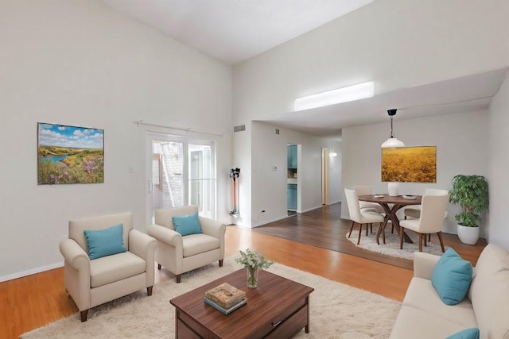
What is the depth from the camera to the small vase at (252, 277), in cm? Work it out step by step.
Edges: (252, 267), (252, 288)
Real span across the line of sight ≈ 18.7 cm
Span in the image = 288 - 267 = 21 px
Focal length ≈ 240 px
Depth = focal length × real span / span in the image = 240 × 18.7 / 21 = 213.7 cm
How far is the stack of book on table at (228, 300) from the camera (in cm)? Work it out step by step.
Edges: (209, 290), (241, 306)
Real span across the line of sight ≈ 27.7 cm
Span in the image = √((241 - 209)² + (306 - 290)²) = 36 px
Depth = focal length × real span / span in the image = 240 × 27.7 / 36 = 184.7 cm
